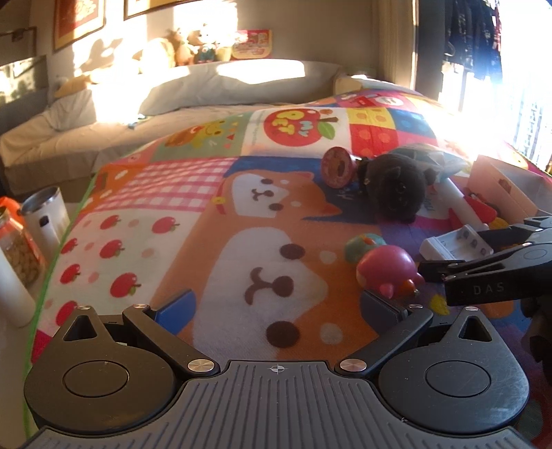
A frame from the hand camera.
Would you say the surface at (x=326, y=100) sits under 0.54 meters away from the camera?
Nope.
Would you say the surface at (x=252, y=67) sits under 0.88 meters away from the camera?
Nope.
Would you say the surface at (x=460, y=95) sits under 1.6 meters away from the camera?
Nope.
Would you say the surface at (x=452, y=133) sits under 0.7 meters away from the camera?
Yep.
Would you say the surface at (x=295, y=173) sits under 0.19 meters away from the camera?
Nope.
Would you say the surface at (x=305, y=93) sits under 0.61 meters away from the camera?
Nope.
